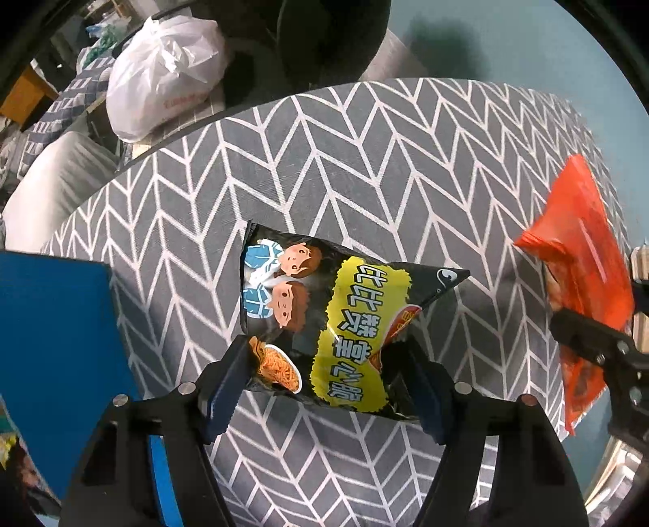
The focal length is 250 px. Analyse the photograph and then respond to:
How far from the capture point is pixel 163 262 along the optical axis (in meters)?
0.127

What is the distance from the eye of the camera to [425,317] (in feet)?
0.420

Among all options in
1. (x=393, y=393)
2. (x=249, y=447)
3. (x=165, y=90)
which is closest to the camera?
(x=393, y=393)

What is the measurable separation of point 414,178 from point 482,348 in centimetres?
11.3

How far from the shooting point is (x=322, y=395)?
9.9 centimetres

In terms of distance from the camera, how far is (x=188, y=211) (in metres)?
0.128

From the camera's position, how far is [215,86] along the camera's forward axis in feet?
1.022

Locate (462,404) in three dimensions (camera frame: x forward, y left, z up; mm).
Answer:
(63, -45, -42)

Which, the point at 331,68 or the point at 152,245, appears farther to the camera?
the point at 331,68

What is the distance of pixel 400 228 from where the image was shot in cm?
12.9

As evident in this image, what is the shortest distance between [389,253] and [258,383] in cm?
9.4

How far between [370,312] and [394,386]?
0.117 ft

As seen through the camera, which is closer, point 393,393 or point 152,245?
point 393,393

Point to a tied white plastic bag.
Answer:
(166, 73)

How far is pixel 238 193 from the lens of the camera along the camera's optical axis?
128 mm

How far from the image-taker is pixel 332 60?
0.303 meters

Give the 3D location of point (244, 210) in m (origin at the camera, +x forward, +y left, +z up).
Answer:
(0.128, 0.043, 0.035)

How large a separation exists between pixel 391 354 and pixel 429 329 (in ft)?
0.147

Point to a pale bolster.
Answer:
(53, 183)
